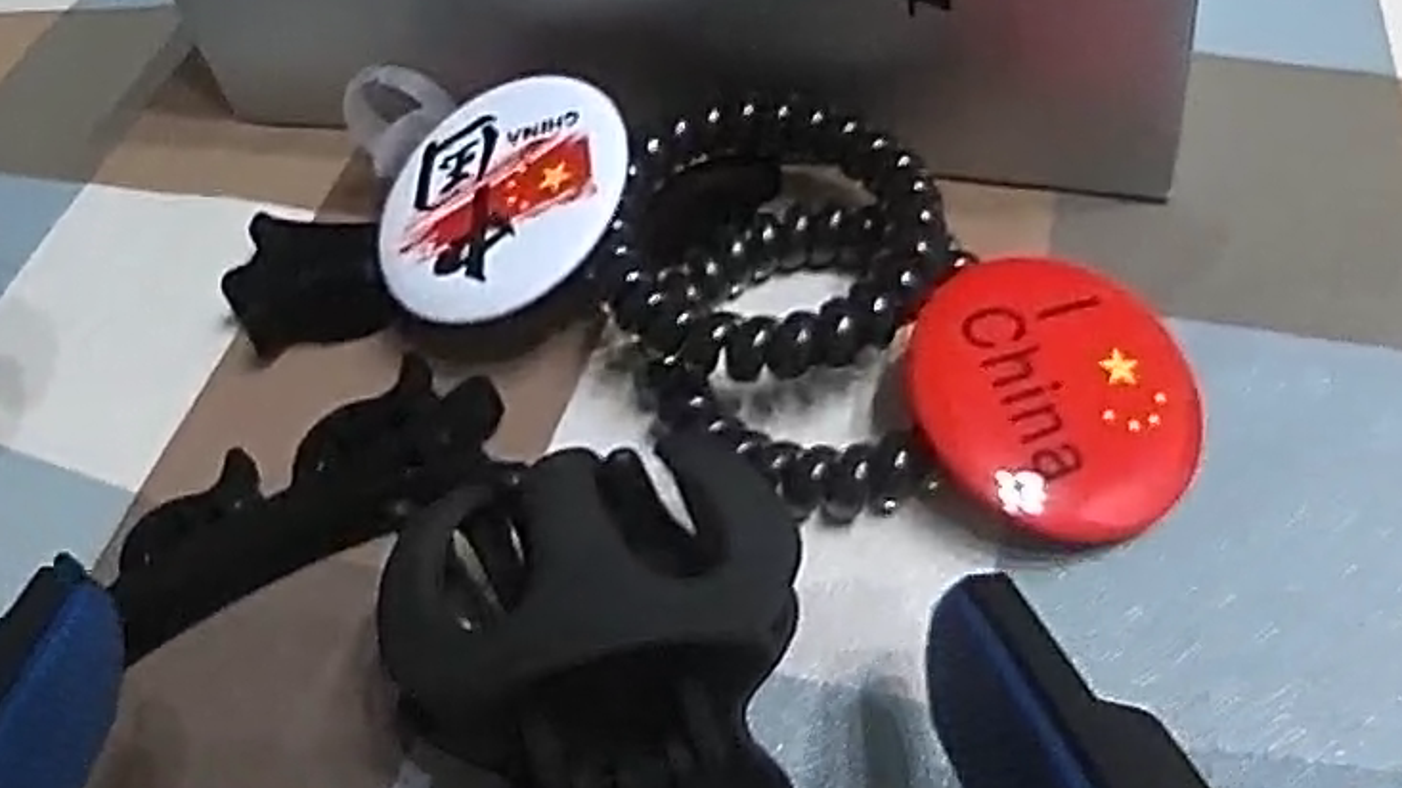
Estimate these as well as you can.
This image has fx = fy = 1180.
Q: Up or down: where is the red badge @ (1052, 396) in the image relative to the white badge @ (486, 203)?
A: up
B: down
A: B
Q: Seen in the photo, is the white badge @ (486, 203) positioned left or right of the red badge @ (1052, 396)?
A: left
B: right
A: A
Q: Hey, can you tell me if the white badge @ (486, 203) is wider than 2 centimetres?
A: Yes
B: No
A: A
